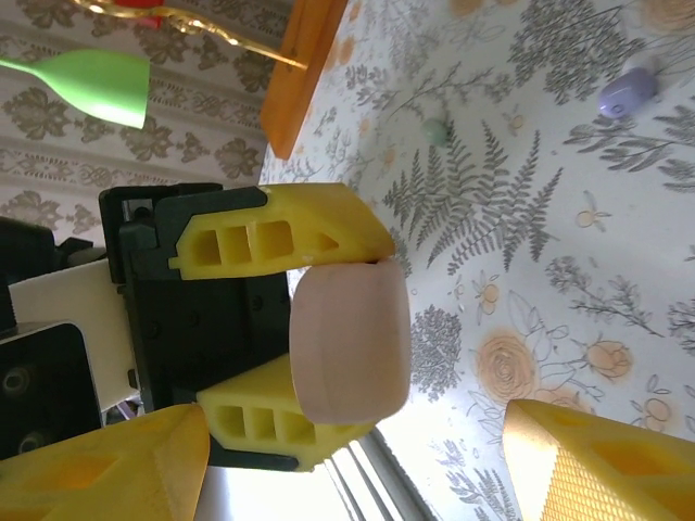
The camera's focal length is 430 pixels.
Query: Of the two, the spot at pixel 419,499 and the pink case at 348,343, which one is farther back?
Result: The spot at pixel 419,499
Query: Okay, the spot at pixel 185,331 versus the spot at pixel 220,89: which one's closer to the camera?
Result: The spot at pixel 185,331
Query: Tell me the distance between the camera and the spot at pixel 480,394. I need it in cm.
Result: 24.8 centimeters
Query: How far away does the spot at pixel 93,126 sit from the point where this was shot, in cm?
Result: 59.6 centimeters
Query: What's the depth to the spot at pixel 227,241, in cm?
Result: 12.5 centimeters
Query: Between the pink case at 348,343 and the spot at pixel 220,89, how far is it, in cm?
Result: 64.4 centimeters
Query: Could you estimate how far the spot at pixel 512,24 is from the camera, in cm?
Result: 25.3 centimeters
